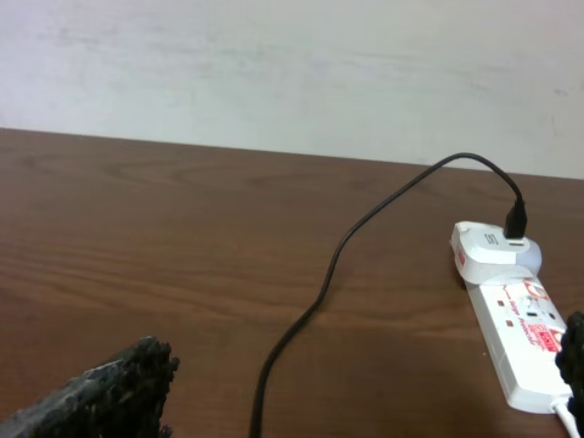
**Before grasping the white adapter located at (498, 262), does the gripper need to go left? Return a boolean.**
false

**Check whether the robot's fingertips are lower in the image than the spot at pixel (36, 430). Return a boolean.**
false

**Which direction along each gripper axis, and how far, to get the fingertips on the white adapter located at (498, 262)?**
4.9 inches to the right, then 4.0 inches down, then 8.5 inches forward

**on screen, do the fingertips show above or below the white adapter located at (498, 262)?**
below

